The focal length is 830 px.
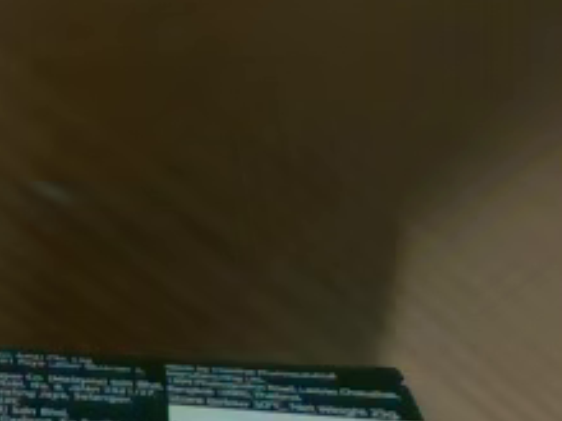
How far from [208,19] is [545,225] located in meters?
0.061

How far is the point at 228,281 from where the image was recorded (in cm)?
12.7

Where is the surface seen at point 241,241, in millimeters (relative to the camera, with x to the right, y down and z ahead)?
(-6, 5, 125)

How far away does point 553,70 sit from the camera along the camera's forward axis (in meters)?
0.127

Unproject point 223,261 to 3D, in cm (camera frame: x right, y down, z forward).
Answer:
(-0.9, 0.8, 12.6)

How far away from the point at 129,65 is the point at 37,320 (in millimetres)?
41

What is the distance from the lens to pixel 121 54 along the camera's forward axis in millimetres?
110

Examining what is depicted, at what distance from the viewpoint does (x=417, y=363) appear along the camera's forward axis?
0.142 meters

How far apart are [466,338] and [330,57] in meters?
0.053

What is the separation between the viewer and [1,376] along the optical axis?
0.078 m

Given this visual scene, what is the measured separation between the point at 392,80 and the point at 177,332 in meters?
0.048

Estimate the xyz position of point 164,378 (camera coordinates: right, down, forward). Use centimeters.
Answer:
(-1.2, 1.7, 8.2)

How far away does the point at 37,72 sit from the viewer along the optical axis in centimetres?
10.7

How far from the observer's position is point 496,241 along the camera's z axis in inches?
5.35

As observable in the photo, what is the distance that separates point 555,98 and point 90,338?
7.5 cm

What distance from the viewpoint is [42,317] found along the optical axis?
0.398ft

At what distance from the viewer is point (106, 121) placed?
0.369 feet
